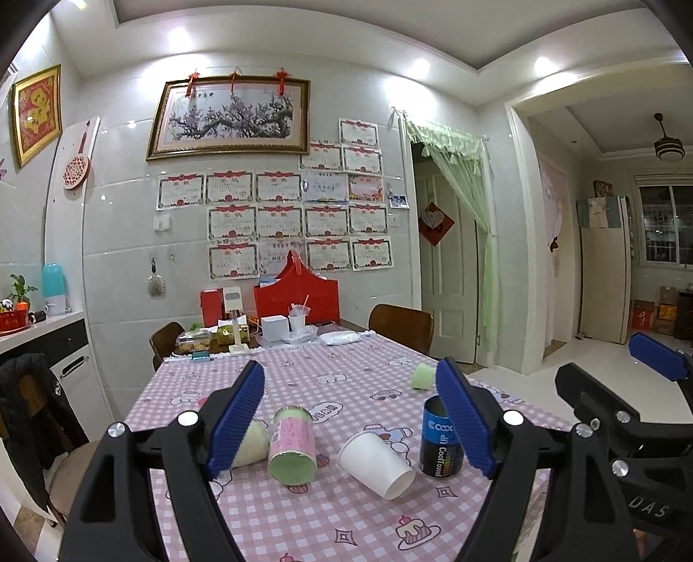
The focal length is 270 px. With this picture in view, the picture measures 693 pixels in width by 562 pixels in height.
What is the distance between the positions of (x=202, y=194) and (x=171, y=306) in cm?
62.2

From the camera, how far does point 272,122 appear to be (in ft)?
4.55

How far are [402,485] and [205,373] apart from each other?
2.125 feet

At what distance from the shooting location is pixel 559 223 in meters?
2.09

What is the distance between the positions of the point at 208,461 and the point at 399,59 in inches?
89.99

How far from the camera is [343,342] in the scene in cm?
97.9

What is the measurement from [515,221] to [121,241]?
280.3 cm

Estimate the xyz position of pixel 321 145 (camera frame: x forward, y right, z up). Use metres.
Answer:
(1.526, -0.153, 0.828)

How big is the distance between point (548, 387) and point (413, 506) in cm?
212.6

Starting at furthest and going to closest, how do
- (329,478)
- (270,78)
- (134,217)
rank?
1. (270,78)
2. (134,217)
3. (329,478)

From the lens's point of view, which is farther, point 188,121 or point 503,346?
point 503,346

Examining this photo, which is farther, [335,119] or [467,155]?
[467,155]

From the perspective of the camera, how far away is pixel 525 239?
6.214ft

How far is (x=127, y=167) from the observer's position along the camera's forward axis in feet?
3.55

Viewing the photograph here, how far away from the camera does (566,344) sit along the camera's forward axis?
237.6cm

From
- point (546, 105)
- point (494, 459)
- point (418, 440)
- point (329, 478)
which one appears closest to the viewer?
point (494, 459)

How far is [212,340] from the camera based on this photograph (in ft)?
3.21

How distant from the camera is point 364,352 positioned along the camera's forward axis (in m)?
0.86

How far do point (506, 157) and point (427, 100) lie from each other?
0.84 m

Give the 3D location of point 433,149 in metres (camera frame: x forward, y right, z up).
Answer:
(1.809, 0.647, 0.988)

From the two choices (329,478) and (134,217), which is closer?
(329,478)

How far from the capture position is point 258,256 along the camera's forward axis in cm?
142.0

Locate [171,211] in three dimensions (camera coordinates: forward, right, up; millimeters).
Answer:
(1218, -939, 383)
